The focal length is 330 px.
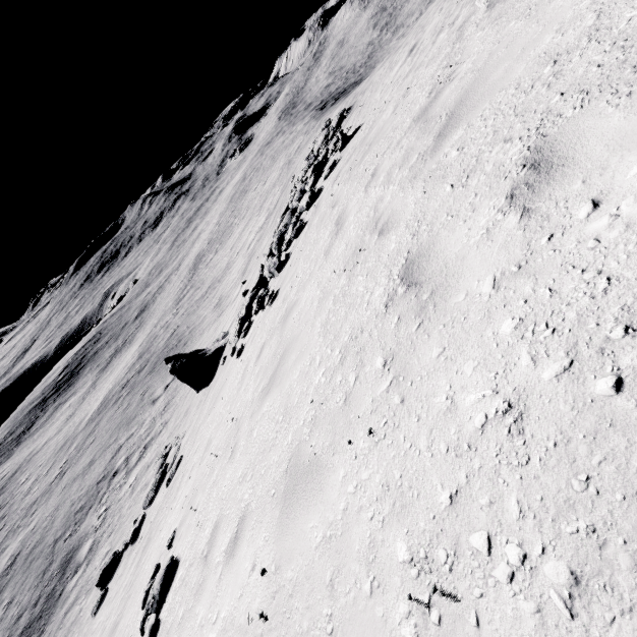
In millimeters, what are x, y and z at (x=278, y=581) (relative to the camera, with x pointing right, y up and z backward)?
(-303, -1977, -2436)

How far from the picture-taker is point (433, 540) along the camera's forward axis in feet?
4.91

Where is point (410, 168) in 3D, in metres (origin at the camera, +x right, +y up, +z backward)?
(1.22, 2.00, -4.34)

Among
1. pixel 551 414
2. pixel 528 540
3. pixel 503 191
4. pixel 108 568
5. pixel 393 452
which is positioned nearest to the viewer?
pixel 528 540

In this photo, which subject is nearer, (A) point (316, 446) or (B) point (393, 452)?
(B) point (393, 452)

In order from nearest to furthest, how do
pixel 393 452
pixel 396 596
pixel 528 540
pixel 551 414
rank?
pixel 528 540 < pixel 551 414 < pixel 396 596 < pixel 393 452

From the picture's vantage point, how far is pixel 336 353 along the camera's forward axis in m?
3.55

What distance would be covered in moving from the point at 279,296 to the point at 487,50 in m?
6.26

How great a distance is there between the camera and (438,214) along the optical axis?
3.02 m

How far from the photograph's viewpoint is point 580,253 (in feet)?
5.07

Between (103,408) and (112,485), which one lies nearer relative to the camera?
(112,485)

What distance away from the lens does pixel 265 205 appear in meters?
33.9

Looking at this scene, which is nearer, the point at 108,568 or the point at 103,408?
the point at 108,568

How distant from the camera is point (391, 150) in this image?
19.1 feet

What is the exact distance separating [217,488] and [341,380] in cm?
379

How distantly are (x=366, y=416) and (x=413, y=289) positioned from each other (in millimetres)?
1121

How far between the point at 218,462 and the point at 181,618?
245 cm

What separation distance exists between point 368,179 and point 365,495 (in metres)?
5.53

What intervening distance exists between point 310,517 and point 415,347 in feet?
4.97

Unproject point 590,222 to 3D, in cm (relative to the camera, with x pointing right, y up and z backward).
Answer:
(132, 47, -158)

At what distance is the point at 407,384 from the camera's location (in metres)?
2.22

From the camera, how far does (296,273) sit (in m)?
8.14

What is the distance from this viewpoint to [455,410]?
175 centimetres
